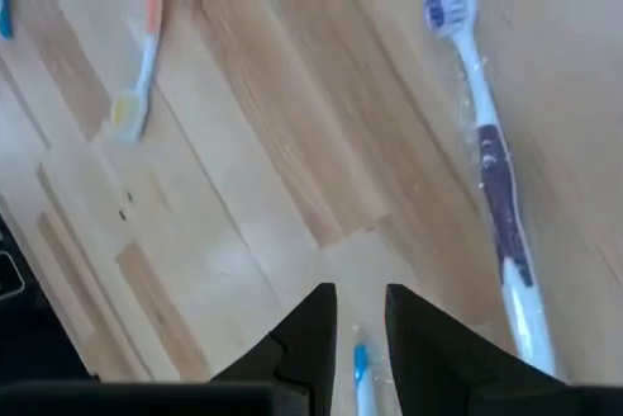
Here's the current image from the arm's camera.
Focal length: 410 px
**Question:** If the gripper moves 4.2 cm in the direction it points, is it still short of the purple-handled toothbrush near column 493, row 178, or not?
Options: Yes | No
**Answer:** Yes

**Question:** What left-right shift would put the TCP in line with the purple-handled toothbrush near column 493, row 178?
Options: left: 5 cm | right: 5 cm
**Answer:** right: 5 cm

